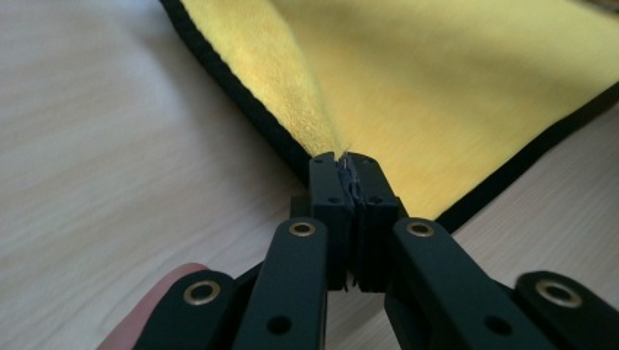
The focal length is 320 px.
In camera coordinates, the cloth at (454, 80) has a depth of 21.8 centimetres.
The distance from the cloth at (454, 80) to the point at (536, 54) is 8.0 centimetres.
Comparing the point at (383, 60) and the point at (228, 177), the more distant object is the point at (383, 60).
In this image, the depth of the point at (536, 54) is roughly 23.9 centimetres.
The point at (263, 96) appears at a camera distance of 17.1 centimetres.
Measured from the camera, the closer of the point at (43, 290) and the point at (151, 178) is the point at (43, 290).
The depth of the point at (580, 134) is 20.1 centimetres.
